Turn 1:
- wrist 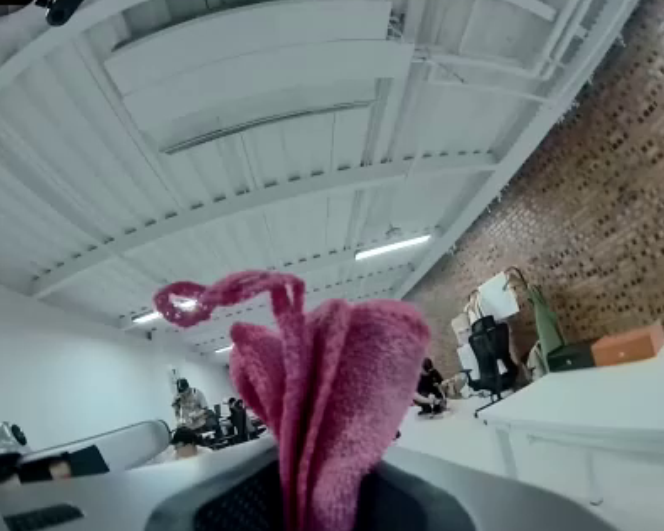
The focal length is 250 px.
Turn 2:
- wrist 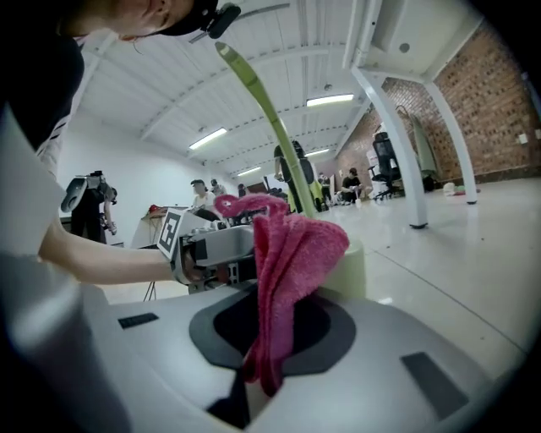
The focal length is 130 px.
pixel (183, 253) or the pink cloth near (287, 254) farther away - pixel (183, 253)
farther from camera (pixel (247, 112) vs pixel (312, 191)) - pixel (247, 112)
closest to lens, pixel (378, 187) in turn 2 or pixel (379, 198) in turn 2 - pixel (379, 198) in turn 2
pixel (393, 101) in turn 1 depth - 1.97 metres
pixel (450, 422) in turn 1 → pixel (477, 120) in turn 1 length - 3.53 metres
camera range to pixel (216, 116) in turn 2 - 2.54 metres
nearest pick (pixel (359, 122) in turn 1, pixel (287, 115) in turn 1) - pixel (287, 115) in turn 1
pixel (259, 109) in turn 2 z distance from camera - 2.69 metres
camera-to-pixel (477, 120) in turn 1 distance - 2.34 metres
